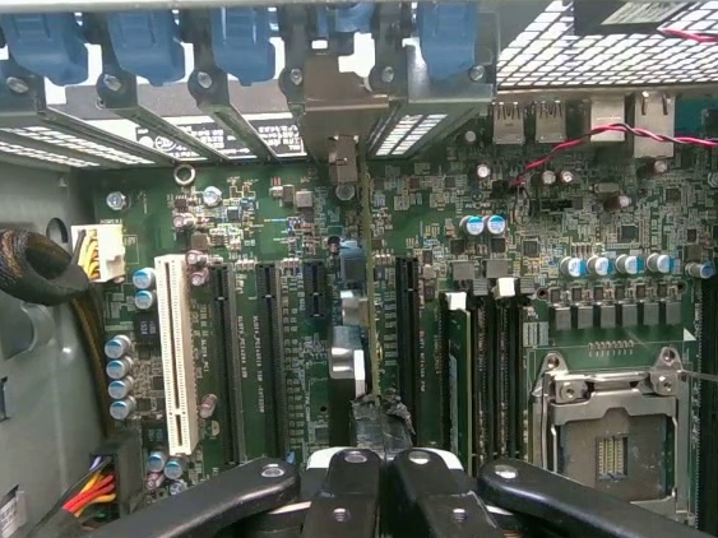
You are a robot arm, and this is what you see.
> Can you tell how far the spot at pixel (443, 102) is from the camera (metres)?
0.115
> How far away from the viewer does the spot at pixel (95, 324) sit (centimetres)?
21.5
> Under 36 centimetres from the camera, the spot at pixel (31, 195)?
Yes.
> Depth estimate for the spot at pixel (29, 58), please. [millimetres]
98
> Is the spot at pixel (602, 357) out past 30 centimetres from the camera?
No.
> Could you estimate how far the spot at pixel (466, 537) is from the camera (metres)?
0.078
